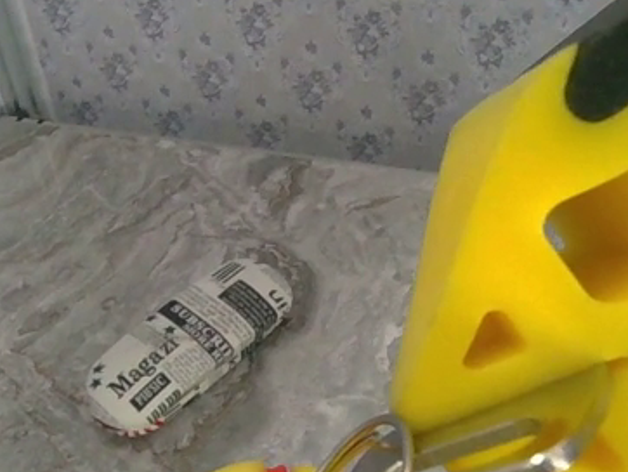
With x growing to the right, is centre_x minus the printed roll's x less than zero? No
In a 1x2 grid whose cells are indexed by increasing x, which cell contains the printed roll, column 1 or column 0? Column 0
